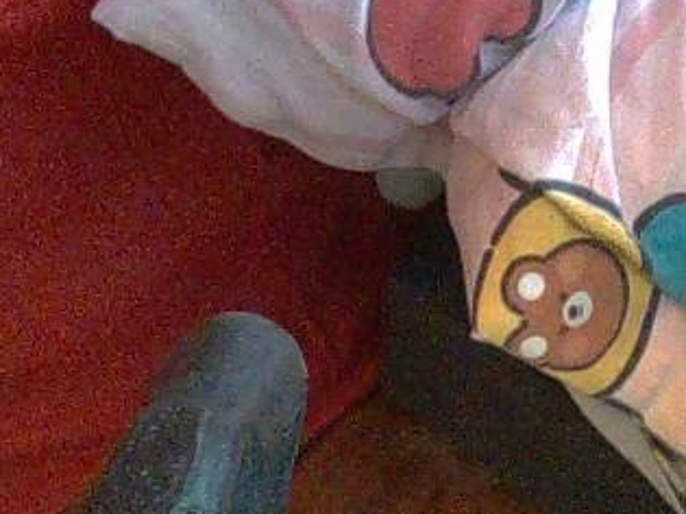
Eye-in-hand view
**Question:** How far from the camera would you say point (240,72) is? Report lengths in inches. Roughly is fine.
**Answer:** 12 in.

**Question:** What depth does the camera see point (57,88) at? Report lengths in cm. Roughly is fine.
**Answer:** About 31 cm from the camera.

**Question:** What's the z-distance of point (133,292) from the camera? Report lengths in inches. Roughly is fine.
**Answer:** It's 16 in away.

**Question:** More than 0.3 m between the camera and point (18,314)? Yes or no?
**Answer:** Yes.

